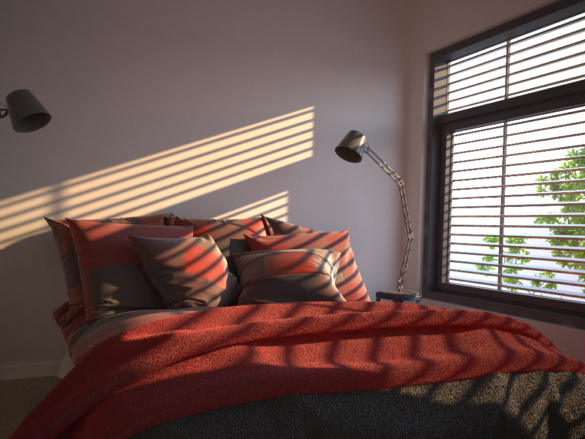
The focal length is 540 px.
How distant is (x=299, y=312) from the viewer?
220 cm

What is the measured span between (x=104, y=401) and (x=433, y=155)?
3.40 m

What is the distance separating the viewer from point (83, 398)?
151 cm

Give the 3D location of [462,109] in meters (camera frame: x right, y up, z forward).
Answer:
(1.30, 0.84, 4.21)

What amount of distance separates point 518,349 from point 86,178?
105 inches

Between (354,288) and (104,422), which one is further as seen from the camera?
(354,288)

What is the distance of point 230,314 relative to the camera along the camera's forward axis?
6.90ft

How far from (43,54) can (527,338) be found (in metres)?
3.09

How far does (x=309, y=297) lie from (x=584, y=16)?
2360 mm

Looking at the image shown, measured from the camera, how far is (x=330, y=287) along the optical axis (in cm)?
290

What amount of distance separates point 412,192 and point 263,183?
128 cm

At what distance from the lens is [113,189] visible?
3492mm

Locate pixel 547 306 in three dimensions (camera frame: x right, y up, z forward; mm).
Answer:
(1602, -543, 3393)

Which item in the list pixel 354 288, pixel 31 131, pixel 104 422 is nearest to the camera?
pixel 104 422

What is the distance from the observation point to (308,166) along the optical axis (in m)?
4.12

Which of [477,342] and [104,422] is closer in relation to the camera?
[104,422]

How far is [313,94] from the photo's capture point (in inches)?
163

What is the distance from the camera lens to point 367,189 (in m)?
4.35

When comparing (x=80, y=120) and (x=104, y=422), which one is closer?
(x=104, y=422)

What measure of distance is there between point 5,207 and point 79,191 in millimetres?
423

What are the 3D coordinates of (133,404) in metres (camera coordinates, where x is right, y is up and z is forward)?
(-0.44, -0.51, 1.48)

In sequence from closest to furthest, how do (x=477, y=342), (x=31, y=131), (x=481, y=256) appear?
1. (x=477, y=342)
2. (x=31, y=131)
3. (x=481, y=256)

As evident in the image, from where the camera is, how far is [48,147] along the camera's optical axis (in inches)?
131
